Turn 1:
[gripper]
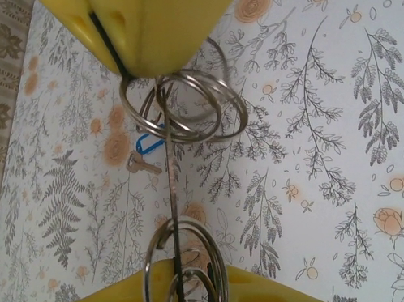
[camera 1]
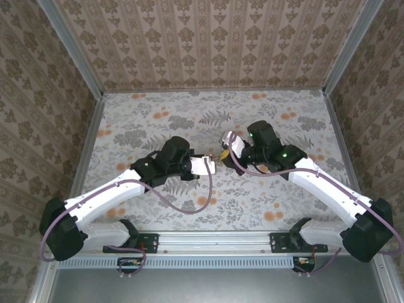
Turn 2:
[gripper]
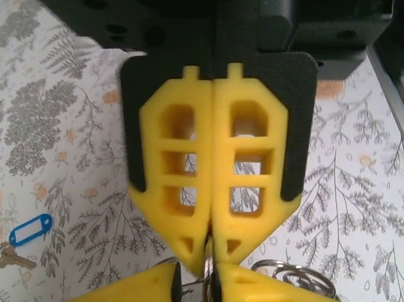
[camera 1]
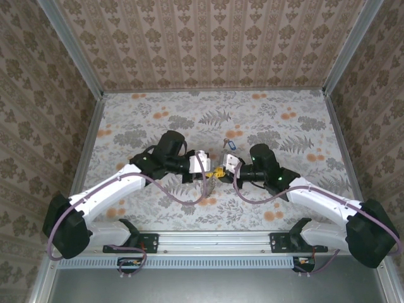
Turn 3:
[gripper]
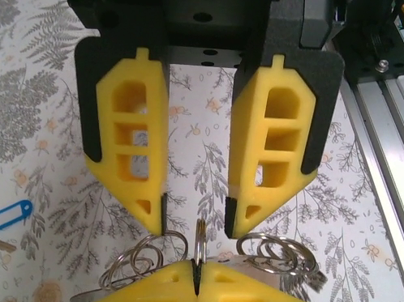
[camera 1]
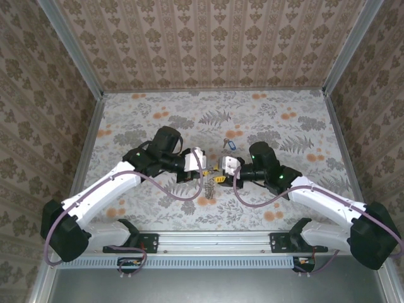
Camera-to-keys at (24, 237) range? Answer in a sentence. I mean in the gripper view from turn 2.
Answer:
The keys at (24, 237) have a depth from the camera of 31.6 centimeters.
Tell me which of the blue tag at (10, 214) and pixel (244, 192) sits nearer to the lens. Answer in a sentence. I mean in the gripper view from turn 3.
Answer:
Out of the blue tag at (10, 214) and pixel (244, 192), closest to the camera is pixel (244, 192).
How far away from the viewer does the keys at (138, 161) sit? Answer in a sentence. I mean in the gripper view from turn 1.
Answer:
The camera sees the keys at (138, 161) at a depth of 35.4 centimeters.
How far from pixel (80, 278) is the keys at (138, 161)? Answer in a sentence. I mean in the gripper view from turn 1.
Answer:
A string stretched from the keys at (138, 161) to pixel (80, 278) would measure 15.8 centimeters.
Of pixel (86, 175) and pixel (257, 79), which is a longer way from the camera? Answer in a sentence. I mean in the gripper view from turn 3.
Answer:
Out of pixel (86, 175) and pixel (257, 79), the one further from the camera is pixel (86, 175).
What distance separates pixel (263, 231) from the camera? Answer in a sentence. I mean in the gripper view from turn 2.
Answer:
From the lens, pixel (263, 231) is about 9.4 centimeters away.
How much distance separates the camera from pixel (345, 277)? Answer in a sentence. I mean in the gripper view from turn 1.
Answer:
Looking through the camera, pixel (345, 277) is about 22.4 centimeters away.
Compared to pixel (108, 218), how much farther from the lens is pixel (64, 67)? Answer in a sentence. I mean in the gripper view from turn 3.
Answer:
Subtracting the depth of pixel (108, 218) from that of pixel (64, 67) gives 11.7 centimeters.
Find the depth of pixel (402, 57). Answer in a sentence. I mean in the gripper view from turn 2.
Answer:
Seen from the camera, pixel (402, 57) lies at a depth of 32.6 centimeters.
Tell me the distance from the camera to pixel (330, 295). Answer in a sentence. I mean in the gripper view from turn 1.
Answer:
Pixel (330, 295) sits 22.7 centimeters from the camera.
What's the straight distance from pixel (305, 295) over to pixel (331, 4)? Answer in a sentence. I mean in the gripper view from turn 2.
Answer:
Taking depth into account, pixel (305, 295) and pixel (331, 4) are 8.5 centimeters apart.
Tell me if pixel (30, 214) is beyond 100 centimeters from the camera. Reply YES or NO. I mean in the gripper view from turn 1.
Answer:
NO.
